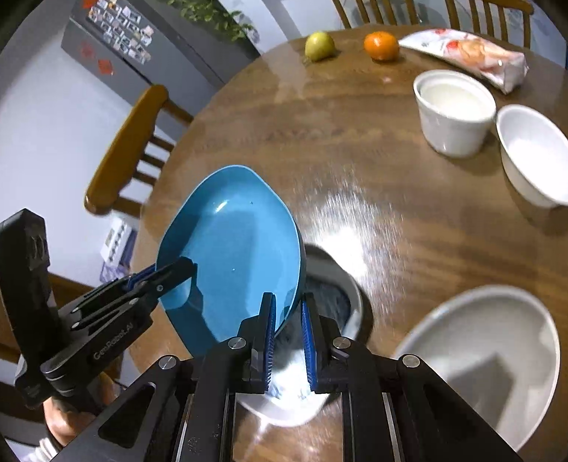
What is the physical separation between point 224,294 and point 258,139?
0.252 m

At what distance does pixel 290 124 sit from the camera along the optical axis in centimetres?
31.0

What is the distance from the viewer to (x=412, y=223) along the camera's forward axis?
18.3 centimetres

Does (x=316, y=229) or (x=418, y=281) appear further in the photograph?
(x=316, y=229)

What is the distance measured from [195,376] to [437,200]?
0.224 meters

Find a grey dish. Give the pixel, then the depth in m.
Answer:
[337,294], 0.182 m

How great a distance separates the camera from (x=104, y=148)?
1218mm

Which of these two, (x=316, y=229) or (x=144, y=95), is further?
(x=144, y=95)

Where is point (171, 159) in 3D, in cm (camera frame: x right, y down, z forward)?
(-25.7, -16.7, 46.1)

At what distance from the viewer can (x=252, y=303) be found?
0.495 feet

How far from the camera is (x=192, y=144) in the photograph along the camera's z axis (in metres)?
0.435

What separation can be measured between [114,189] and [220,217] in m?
0.411

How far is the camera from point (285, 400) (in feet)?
0.525

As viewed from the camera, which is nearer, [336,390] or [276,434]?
[336,390]

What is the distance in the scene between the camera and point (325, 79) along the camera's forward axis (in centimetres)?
32.4

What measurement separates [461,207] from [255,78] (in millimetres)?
489

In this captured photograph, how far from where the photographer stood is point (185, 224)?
18.0 cm

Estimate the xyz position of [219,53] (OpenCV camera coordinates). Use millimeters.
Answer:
(-357, -980, 942)

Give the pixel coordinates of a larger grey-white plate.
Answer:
(485, 350)
